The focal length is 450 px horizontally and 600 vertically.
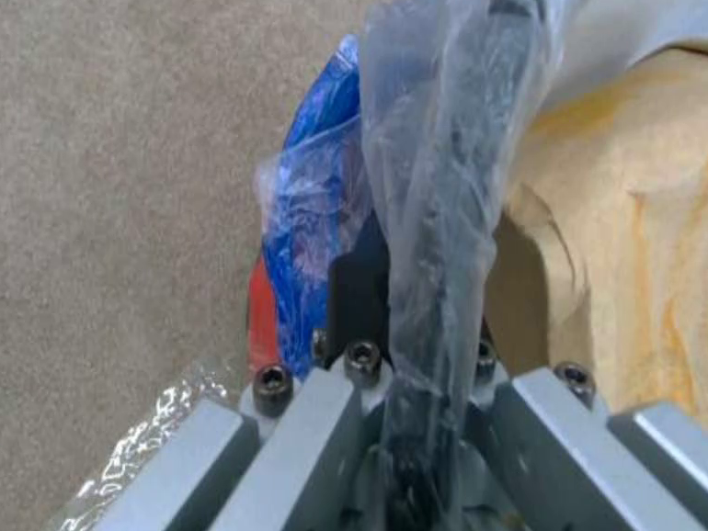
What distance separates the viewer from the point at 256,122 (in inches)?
17.39

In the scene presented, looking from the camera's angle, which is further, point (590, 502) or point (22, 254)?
point (22, 254)

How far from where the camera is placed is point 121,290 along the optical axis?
35.3cm

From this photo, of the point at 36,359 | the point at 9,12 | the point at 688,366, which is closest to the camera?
the point at 688,366

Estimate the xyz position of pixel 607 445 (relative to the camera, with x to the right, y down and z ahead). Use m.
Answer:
(0.038, 0.020, 0.069)

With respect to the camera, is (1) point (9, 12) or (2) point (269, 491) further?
(1) point (9, 12)

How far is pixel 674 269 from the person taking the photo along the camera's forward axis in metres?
0.101

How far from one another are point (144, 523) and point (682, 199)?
0.377ft

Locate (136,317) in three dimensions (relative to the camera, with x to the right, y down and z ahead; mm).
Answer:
(-172, 31, 352)

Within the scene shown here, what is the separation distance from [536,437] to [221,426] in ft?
0.173

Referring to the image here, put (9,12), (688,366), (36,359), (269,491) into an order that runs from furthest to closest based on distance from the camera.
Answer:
(9,12), (36,359), (688,366), (269,491)

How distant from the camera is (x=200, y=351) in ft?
1.197

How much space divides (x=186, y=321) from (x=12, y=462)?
0.132 m

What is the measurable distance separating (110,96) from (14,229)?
11.6cm

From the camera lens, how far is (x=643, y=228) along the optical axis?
101 millimetres

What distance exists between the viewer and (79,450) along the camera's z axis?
0.316 meters

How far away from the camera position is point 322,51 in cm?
50.0

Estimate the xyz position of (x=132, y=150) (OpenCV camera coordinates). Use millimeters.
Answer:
(-193, -76, 386)

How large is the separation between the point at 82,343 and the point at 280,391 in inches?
12.03

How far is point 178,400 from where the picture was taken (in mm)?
350

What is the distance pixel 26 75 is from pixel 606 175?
1.436 ft

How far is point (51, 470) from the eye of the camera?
1.006 feet

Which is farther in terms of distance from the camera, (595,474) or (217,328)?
(217,328)
